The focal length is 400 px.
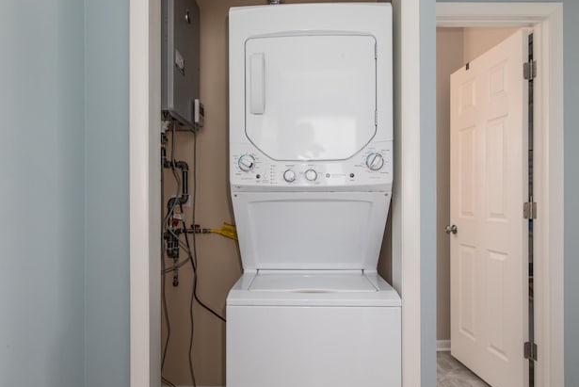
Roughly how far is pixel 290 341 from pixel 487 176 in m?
1.92

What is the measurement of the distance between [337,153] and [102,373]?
111 centimetres

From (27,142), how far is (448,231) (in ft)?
9.08

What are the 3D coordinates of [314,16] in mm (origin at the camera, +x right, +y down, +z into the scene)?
(99, -690, 1542)

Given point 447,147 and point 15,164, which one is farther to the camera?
point 447,147

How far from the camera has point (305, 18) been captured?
1.54 metres

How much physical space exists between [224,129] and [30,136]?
1.18 meters

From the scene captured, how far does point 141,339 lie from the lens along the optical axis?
1.26m

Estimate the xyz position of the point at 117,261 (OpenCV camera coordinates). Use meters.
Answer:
(-0.56, 0.22, 1.28)

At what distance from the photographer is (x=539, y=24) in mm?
2183

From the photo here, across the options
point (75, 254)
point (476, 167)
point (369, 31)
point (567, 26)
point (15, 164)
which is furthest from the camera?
point (476, 167)

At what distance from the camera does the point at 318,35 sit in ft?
5.09

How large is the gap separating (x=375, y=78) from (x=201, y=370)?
175 centimetres

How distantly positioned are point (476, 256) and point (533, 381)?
0.79 m

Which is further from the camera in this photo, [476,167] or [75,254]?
[476,167]

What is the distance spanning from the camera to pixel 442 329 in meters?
3.23

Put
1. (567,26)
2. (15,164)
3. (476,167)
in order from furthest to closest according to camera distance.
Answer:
(476,167)
(567,26)
(15,164)

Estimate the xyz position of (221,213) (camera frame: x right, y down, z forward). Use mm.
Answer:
(-373, 109, 2172)

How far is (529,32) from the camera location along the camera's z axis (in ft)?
7.39

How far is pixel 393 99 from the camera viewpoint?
1580mm

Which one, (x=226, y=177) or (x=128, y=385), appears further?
(x=226, y=177)

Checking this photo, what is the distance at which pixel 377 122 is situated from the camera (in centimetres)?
152

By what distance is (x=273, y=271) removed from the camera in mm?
1750
